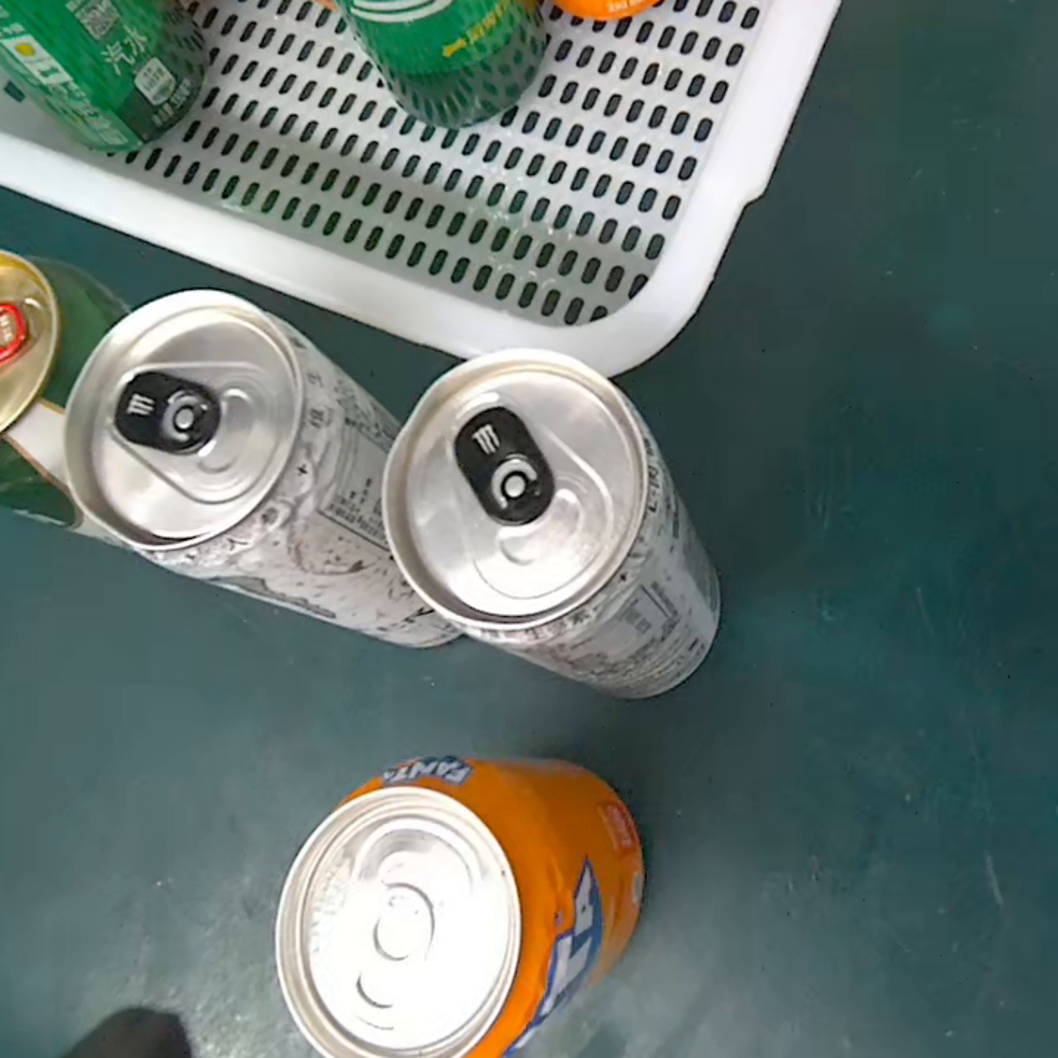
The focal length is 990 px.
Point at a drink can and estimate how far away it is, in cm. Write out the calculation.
Pixel: (464, 887)
Endpoints: (353, 793), (548, 1016)
Size in pixels = √((548 − 353)² + (1016 − 793)²) = 296 px
Actual size ≈ 6.2 cm
Distance = focal length × actual size ÷ size in pixels = 990 × 6.2 ÷ 296 = 20.7 cm
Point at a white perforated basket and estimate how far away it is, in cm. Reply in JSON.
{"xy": [544, 224], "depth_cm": 37.9}
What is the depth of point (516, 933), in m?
0.205
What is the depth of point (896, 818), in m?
0.313
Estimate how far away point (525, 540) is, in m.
0.197
